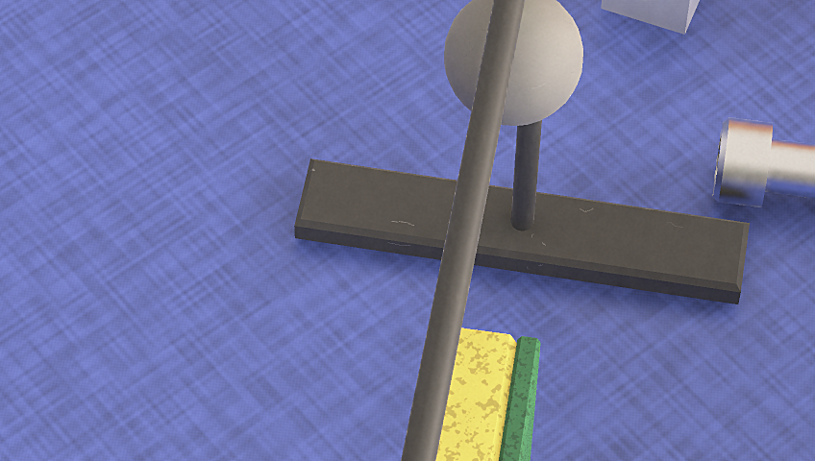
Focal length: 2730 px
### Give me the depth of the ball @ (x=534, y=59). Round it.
0.76 m

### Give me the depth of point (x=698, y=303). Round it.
0.97 m

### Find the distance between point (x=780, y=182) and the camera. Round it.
0.97 m

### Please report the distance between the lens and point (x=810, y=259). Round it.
0.98 m

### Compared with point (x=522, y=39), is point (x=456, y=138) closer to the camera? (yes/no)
no

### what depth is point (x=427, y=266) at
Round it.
0.98 m

